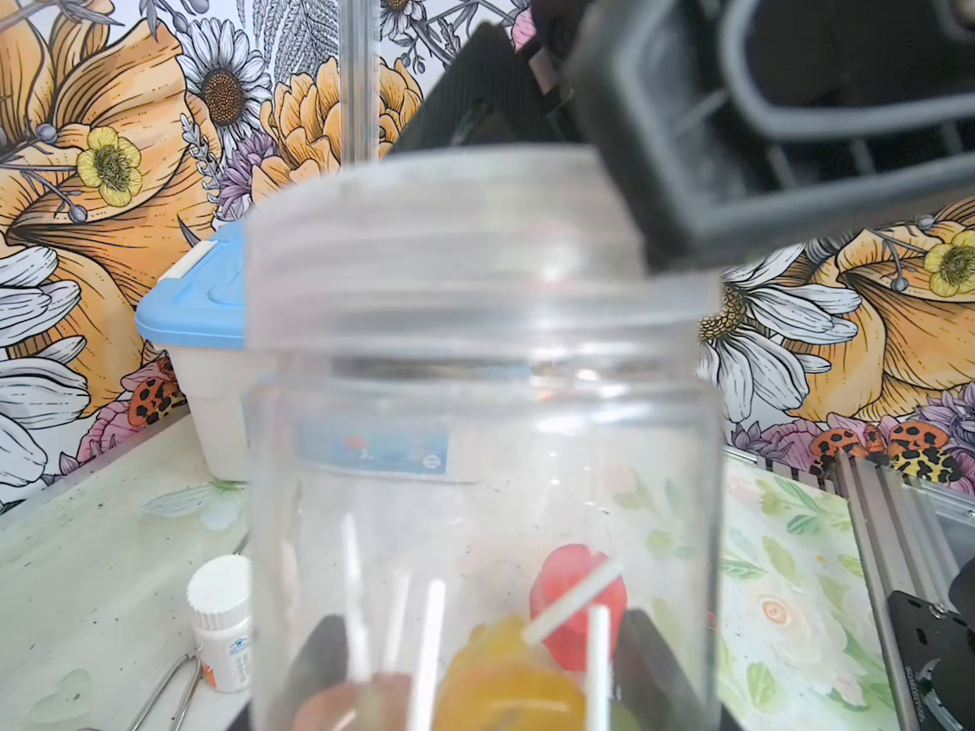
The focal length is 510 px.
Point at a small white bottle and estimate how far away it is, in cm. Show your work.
Pixel: (219, 590)
Edges: (218, 557), (218, 690)
Apparent size = 690 - 557 = 133 px
True size ≈ 8.9 cm
Distance from the camera = focal length * true size / apparent size = 510 * 8.9 / 133 = 34.1 cm
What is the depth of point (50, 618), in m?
0.389
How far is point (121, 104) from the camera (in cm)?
47.9
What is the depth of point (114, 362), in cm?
54.4
